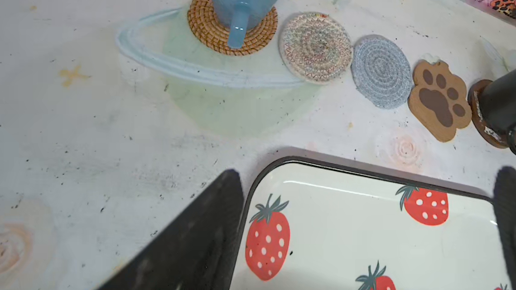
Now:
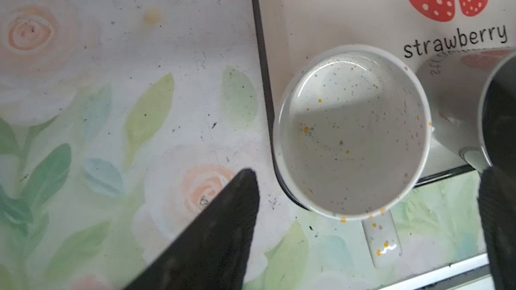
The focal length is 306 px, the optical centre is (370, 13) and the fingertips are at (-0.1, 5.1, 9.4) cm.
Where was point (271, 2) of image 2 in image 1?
[239, 281]
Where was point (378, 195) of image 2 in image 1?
out of view
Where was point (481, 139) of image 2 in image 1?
out of view
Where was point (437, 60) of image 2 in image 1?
out of view
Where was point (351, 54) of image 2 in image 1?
out of view
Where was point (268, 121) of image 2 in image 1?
out of view
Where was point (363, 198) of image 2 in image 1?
out of view
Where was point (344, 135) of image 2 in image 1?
out of view
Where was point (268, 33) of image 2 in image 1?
out of view
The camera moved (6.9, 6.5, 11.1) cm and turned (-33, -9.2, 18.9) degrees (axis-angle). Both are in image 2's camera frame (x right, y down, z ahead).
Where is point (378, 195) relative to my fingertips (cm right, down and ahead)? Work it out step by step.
In image 1: out of view, so can't triangulate
Estimated depth ≈ 18.0 cm
Right of the camera ≈ 0.5 cm
Down from the camera ≈ 10.0 cm
Offset = (right, down, depth) - fingertips = (0.5, 10.0, 18.0) - (-0.1, 5.1, 9.4) = (0.6, 4.9, 8.6) cm
Between the fingers? no
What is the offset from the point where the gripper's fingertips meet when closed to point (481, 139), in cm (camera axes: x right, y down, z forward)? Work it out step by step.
In image 1: out of view, so can't triangulate
Estimated depth ≈ 16.4 cm
Right of the camera ≈ 6.0 cm
Down from the camera ≈ 6.3 cm
Offset = (right, down, depth) - fingertips = (6.0, 6.3, 16.4) - (-0.1, 5.1, 9.4) = (6.1, 1.2, 7.0) cm
Between the fingers? no
